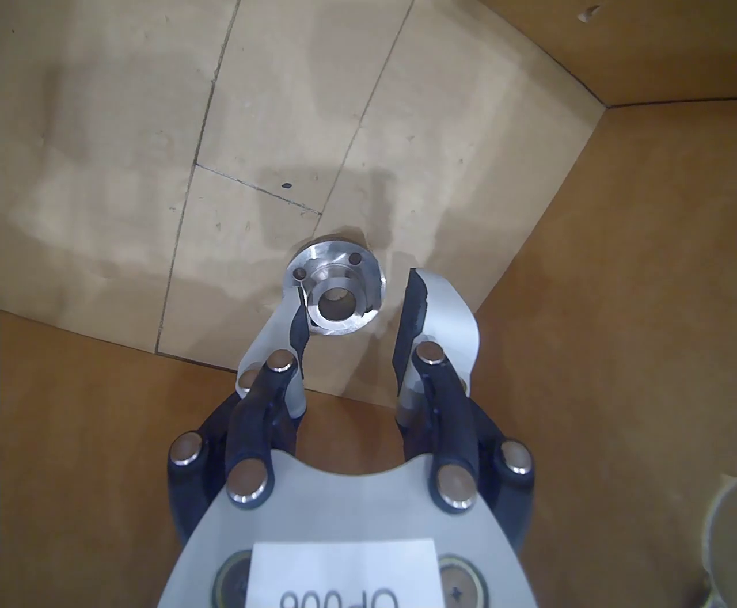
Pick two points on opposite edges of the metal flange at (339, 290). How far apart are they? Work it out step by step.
Actual size ≈ 5.3 cm
Edges: (304, 247), (366, 323)
Size in the image = sqrt((366 - 304)^2 + (323 - 247)^2) = 98 px
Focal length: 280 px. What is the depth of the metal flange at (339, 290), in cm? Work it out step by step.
Distance from the camera = focal length * actual size / size in the image = 280 * 5.3 / 98 = 15.1 cm
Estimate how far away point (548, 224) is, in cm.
15.2
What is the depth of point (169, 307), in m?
0.151
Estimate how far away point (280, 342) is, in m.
0.099
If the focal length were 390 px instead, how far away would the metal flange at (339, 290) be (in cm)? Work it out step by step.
Distance from the camera = focal length * actual size / size in the image = 390 * 5.3 / 98 = 21.1 cm
